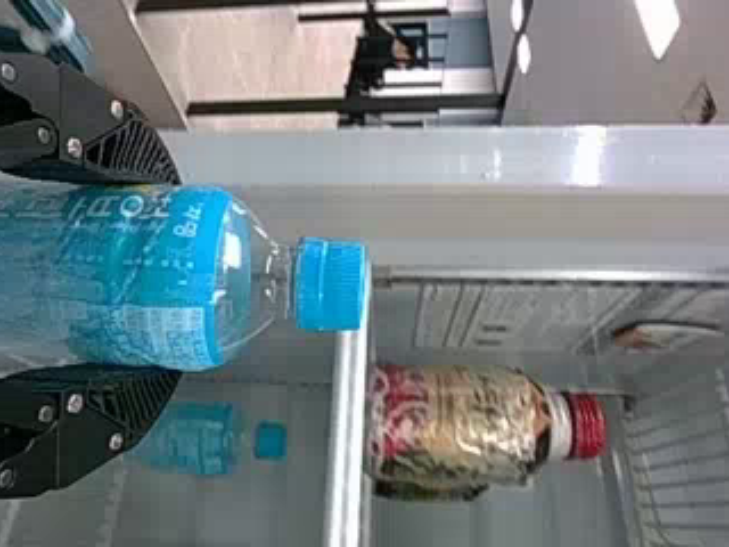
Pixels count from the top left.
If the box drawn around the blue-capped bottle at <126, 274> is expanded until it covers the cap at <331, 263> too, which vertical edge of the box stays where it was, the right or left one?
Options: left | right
left

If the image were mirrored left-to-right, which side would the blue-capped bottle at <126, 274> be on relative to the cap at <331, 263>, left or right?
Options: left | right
right

